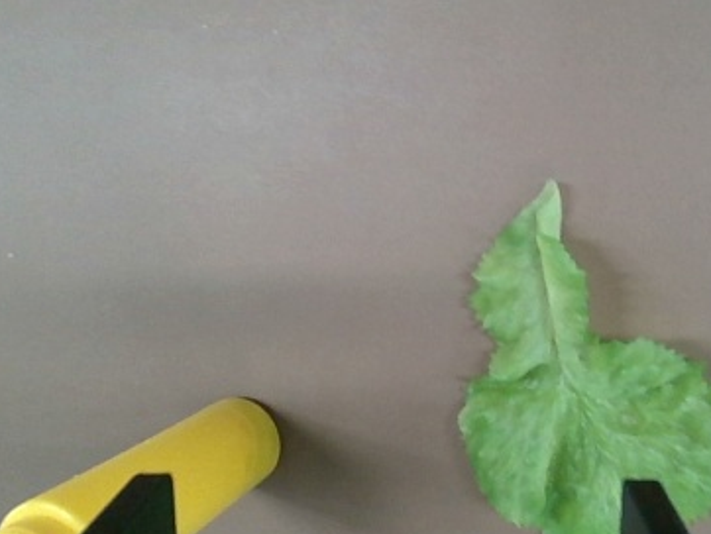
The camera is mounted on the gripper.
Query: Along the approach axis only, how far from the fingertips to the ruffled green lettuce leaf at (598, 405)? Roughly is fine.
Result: approximately 0.17 m
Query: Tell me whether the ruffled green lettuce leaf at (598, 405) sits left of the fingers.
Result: no
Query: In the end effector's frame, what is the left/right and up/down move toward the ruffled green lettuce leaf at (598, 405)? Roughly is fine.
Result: right 0.08 m; down 0.04 m
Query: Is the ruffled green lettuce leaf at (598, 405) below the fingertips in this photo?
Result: no
